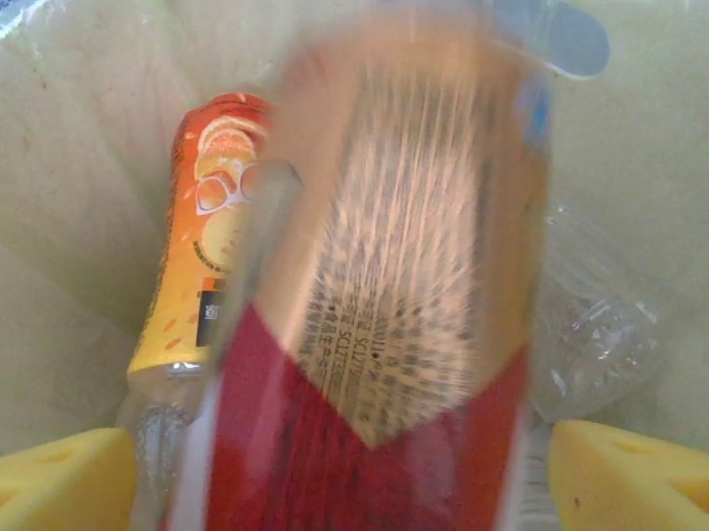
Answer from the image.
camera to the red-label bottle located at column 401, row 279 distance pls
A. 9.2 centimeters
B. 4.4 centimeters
A
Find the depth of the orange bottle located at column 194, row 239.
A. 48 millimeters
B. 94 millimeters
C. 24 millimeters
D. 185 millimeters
D
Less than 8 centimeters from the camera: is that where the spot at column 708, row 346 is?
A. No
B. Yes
A
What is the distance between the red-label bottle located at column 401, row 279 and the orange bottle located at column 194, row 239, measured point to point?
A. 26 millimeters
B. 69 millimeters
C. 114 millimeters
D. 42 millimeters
C
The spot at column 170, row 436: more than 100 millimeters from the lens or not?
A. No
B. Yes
B
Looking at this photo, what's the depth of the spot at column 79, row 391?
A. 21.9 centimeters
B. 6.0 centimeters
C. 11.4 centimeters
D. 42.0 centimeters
A
